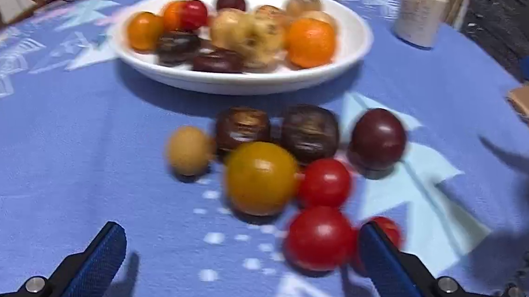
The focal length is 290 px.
In the horizontal range covered by the dark purple plum and the small tan fruit at (188, 150), is the small tan fruit at (188, 150) at the left or right end?
Answer: Left
Slicing the image top to bottom at a point between the dark purple plum and the yellow-orange fruit at (262, 185), would the yellow-orange fruit at (262, 185) be in the left or right half?
Answer: Left
